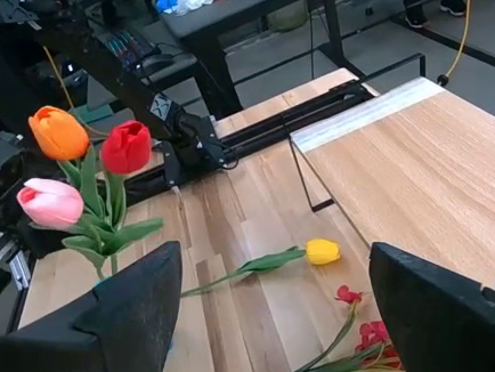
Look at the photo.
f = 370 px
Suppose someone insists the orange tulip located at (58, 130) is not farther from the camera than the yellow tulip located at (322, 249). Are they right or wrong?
Right.

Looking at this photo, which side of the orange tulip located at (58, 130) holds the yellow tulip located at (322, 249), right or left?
Right.

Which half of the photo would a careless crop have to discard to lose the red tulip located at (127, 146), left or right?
Left.

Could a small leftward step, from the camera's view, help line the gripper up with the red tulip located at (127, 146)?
Yes.

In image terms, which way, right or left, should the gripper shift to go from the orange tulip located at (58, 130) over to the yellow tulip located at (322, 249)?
Right.

